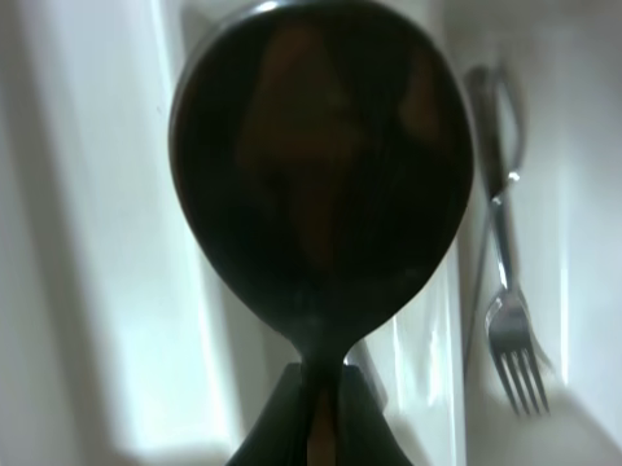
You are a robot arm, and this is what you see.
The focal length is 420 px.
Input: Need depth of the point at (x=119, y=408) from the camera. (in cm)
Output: ~22 centimetres
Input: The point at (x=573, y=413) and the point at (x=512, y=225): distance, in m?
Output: ~0.12 metres
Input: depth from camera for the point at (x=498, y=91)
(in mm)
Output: ~221 millimetres
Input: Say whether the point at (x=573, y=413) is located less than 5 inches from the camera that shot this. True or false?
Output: False
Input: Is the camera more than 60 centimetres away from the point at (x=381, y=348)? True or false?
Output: False
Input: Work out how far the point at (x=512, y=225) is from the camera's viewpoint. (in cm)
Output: ~24 centimetres
